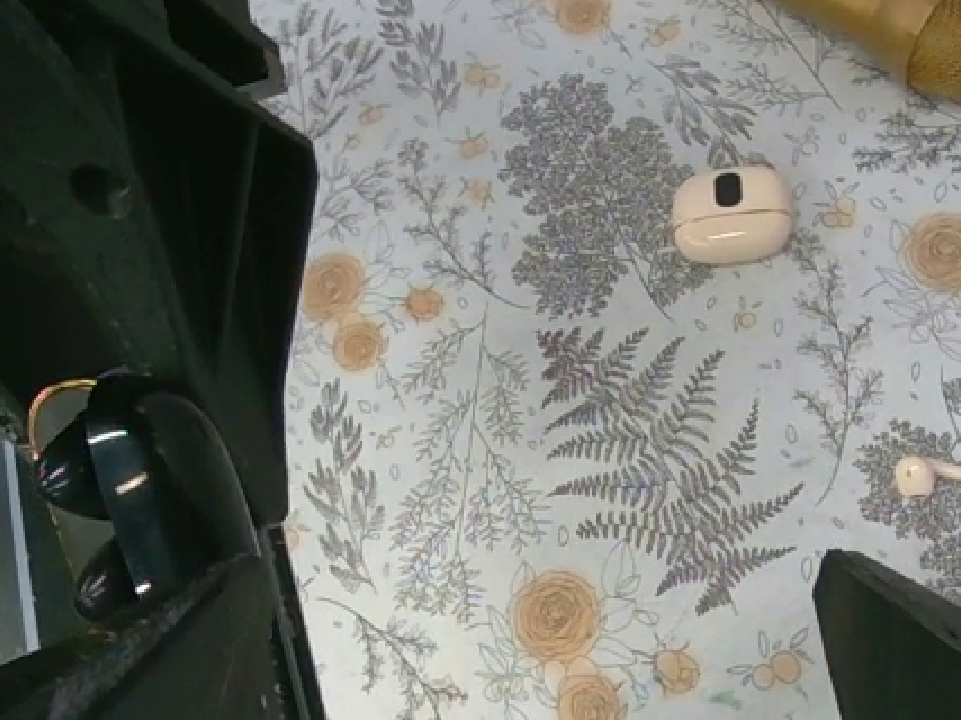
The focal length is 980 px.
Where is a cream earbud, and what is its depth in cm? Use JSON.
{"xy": [919, 469], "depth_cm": 39.2}
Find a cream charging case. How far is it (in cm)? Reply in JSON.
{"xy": [732, 210], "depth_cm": 43.8}
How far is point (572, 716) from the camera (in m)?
0.408
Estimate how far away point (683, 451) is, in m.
0.433
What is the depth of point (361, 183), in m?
0.529
